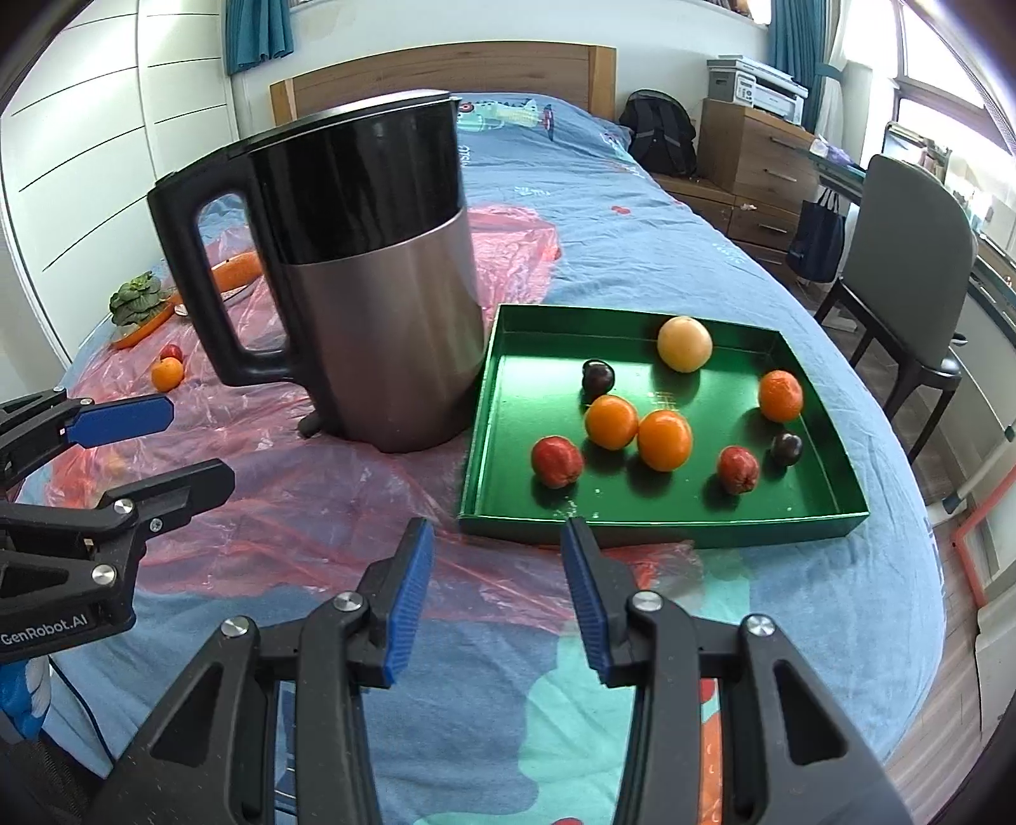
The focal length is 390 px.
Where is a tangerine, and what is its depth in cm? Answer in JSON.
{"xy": [611, 419], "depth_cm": 25.5}
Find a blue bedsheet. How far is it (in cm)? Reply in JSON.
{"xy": [499, 726], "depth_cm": 15.5}
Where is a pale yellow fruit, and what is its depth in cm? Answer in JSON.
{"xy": [682, 342], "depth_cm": 30.6}
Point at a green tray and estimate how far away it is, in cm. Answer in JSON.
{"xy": [531, 393], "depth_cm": 31.6}
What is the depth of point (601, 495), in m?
0.25
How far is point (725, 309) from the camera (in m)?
0.40
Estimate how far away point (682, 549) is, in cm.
20.7
